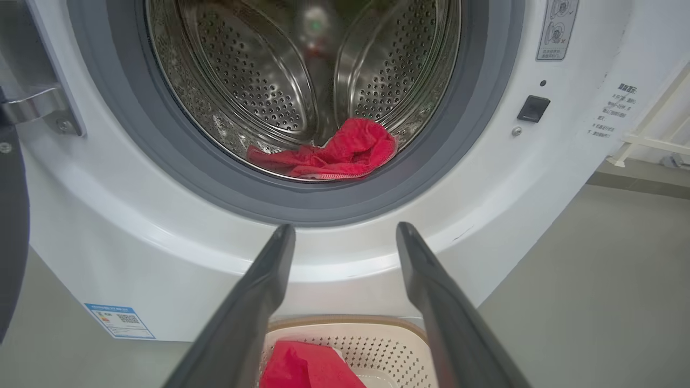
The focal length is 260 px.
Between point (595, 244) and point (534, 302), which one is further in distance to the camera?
point (595, 244)

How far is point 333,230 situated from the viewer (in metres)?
0.334

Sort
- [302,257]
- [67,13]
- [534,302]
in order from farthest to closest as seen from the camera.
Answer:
[534,302] > [302,257] > [67,13]

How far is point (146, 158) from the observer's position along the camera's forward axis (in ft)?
0.810

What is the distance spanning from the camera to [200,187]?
0.275 meters

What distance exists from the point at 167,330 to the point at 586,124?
23.33 inches

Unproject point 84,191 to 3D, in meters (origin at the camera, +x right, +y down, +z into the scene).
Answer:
(-0.256, -0.015, 0.248)

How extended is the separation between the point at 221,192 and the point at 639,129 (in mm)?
403

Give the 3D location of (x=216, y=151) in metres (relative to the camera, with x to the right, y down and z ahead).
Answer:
(-0.146, -0.063, 0.297)

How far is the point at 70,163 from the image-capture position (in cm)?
23.5

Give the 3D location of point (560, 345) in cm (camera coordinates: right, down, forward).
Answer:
(53.4, 34.5, 63.2)

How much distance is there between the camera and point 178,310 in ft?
1.224

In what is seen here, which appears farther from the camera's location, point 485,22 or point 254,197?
point 254,197

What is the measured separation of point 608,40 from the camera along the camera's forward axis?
185mm

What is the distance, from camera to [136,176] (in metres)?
0.256

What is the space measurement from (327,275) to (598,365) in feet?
2.470

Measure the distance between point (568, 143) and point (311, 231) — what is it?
28.2cm

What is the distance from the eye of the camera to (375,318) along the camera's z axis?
419mm

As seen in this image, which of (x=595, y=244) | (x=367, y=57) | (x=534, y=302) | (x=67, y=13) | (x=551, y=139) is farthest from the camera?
(x=595, y=244)

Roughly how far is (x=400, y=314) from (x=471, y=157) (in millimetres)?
272

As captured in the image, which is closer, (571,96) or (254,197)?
(571,96)

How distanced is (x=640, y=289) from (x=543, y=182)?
3.562 ft

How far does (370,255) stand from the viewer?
1.169 feet
